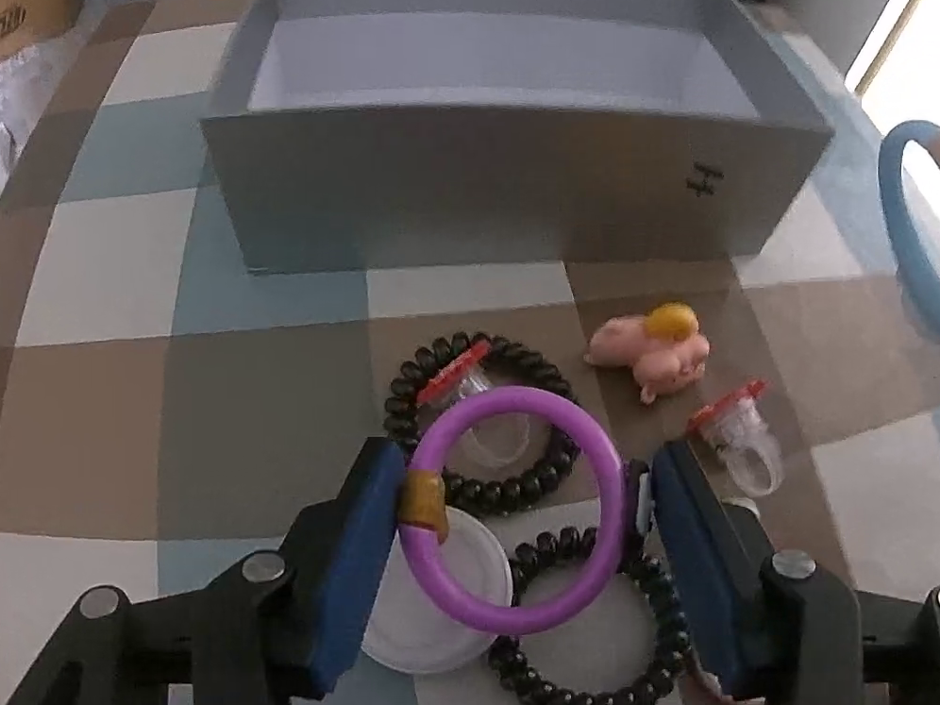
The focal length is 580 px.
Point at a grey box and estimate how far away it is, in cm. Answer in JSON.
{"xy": [396, 109], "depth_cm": 12.9}
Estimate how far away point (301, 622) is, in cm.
6.6
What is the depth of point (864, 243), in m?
0.221
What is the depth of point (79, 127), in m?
0.192
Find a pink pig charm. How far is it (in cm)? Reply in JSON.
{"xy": [664, 347], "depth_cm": 15.6}
